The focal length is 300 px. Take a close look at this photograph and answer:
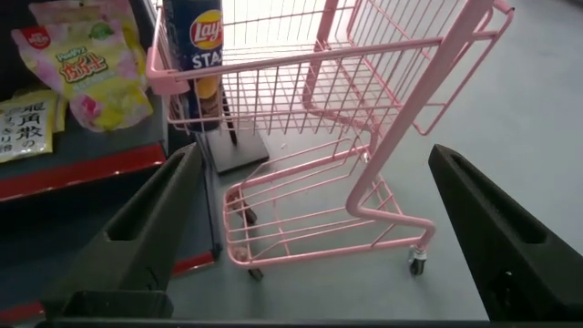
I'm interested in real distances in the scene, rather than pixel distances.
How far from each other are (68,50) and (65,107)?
186 mm

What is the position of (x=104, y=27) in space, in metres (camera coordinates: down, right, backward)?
(-0.245, -0.331, -0.532)

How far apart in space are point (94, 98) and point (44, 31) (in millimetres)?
128

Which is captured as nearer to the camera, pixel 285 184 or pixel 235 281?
pixel 235 281

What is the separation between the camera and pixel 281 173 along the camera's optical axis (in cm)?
104.8

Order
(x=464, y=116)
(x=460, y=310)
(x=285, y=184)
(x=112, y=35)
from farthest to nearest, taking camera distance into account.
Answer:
(x=464, y=116) > (x=285, y=184) > (x=460, y=310) > (x=112, y=35)

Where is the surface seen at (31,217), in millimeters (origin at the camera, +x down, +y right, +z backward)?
(170, -824, -952)

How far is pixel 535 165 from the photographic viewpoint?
3.938 ft

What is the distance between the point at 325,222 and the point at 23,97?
883 mm

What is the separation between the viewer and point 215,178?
3.864 ft

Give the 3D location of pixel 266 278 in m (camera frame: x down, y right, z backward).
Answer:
(0.352, -0.070, -0.920)

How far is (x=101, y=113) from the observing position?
0.59 m

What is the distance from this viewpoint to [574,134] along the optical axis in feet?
4.27

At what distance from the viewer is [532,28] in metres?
1.86

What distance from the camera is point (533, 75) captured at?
1558mm

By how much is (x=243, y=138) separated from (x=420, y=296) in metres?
0.90

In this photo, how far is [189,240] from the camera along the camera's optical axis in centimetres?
88.9

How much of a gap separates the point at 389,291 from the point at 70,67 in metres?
0.95

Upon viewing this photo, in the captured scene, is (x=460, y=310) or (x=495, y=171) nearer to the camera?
(x=460, y=310)

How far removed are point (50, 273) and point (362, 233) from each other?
93.2cm

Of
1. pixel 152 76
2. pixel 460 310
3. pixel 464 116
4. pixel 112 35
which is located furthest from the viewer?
pixel 464 116

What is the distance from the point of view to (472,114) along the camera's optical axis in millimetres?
1383

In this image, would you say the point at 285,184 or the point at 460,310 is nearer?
the point at 460,310
